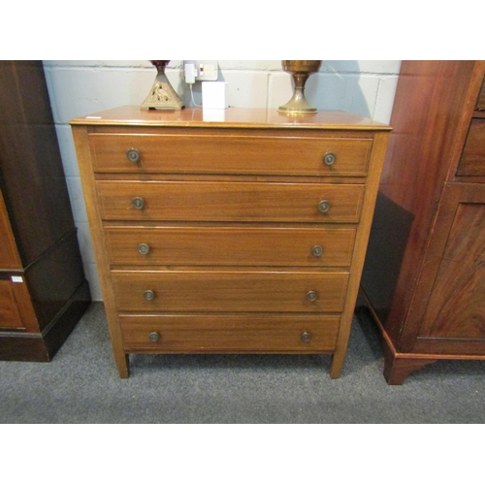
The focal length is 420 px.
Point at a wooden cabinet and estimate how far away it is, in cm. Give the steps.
Pixel: (228, 226)
Edge pixels: (91, 223), (368, 232)
Size in the image = sqrt((368 - 91)**2 + (232 - 223)**2) = 277 px
True size ~ 77.7 cm
Distance = focal length * true size / size in the image = 420 * 77.7 / 277 = 117.8 cm
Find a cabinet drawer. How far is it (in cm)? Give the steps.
Pixel: (230, 154)
Edge pixels: (92, 152), (368, 156)
Size in the image = sqrt((368 - 92)**2 + (156 - 152)**2) = 276 px
True size ~ 72.1 cm
Distance = focal length * true size / size in the image = 420 * 72.1 / 276 = 109.7 cm
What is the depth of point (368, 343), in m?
1.597
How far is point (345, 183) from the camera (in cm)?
112.7
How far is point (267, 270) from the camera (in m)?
1.235
